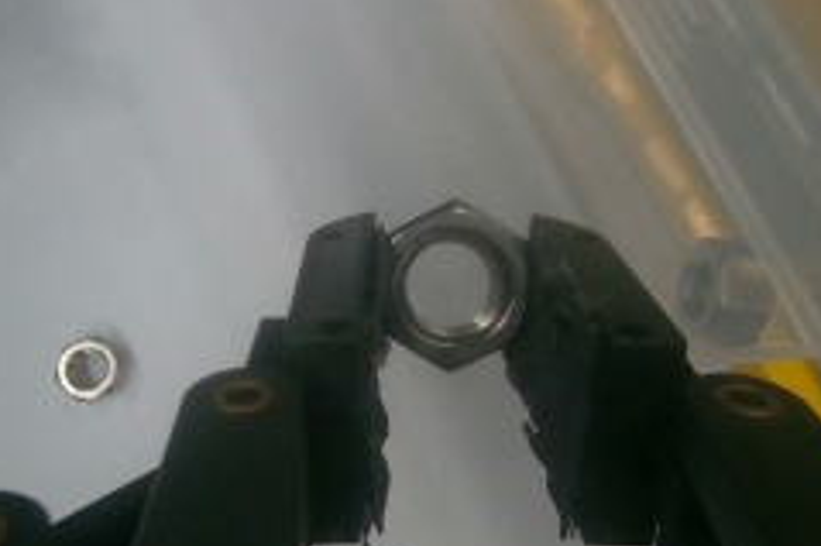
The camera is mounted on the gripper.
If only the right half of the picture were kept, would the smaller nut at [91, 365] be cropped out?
Yes.

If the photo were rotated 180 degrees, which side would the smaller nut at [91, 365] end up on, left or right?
Right.

